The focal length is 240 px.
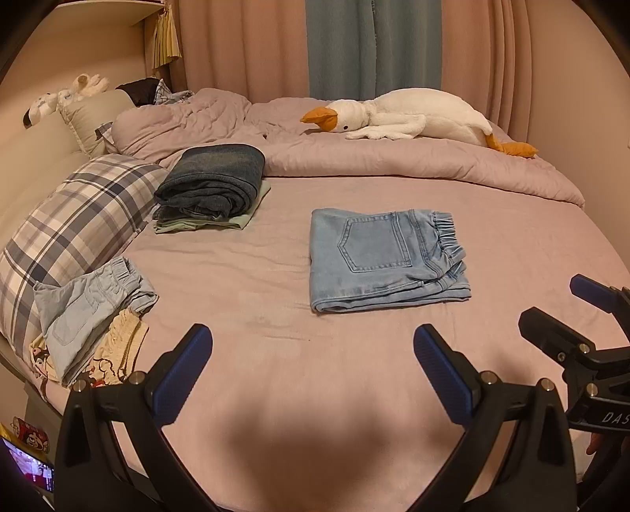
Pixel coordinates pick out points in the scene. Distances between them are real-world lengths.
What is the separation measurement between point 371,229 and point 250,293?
8.07 inches

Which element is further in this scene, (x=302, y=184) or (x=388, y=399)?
(x=302, y=184)

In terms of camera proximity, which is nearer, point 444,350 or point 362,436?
point 444,350

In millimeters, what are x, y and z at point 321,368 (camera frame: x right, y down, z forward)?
(5, 120, 244)

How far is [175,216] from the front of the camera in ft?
1.439

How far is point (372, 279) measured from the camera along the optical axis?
29.6cm

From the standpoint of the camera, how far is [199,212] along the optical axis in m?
0.422

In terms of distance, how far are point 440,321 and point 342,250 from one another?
0.566 feet

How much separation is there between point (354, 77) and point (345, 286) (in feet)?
4.115

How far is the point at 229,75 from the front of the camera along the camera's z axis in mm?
1023

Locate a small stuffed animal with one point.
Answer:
(58,97)

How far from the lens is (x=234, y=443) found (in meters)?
0.180

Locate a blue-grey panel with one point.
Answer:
[369, 43]

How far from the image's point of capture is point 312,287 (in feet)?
0.998

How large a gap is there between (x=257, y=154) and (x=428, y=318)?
48.5 centimetres

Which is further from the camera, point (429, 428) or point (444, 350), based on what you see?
point (429, 428)

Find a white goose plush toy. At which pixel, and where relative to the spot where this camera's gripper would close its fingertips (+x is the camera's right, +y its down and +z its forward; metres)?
[413,118], offset (0.311, -0.480, 0.503)

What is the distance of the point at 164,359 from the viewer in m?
0.075

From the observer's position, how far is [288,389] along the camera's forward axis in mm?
227

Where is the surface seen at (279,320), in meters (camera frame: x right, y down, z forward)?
(-0.046, 0.078, 0.295)

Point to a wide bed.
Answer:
[275,374]

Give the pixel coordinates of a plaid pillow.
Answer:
[74,228]
